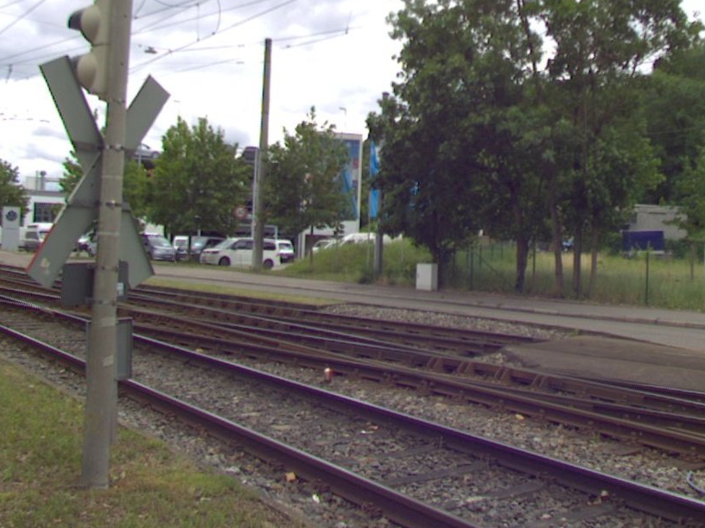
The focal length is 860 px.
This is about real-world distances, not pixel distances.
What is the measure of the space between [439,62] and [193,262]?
27452 millimetres

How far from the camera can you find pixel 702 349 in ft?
42.7

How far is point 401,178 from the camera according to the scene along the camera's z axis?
35.3 metres

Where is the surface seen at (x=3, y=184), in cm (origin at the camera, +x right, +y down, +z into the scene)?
(-3103, -707, 7841)

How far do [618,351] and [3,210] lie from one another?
69682mm

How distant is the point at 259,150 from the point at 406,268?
10694 millimetres

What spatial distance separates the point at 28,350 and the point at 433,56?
17158 millimetres

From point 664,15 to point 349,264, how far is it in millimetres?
21891

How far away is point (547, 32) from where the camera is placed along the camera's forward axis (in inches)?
984

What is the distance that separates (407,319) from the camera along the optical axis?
1777 centimetres

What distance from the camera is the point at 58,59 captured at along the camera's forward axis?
465 centimetres

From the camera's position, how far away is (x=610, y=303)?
26111 millimetres

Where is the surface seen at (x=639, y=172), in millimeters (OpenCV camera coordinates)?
(9031, -2817, 26516)

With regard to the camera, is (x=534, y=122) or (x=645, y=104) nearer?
(x=534, y=122)

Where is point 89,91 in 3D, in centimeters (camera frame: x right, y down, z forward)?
(-146, -94, 484)

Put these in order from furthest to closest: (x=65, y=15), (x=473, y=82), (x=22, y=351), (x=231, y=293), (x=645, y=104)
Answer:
(x=645, y=104), (x=473, y=82), (x=231, y=293), (x=22, y=351), (x=65, y=15)

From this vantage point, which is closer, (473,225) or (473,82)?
(473,82)

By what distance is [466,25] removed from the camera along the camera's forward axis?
1115 inches

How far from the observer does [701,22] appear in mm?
25576

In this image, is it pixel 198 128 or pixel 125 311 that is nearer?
pixel 125 311

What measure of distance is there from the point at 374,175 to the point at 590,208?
384 inches

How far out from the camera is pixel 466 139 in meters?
28.0

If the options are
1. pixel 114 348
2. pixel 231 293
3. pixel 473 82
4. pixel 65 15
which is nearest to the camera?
pixel 65 15
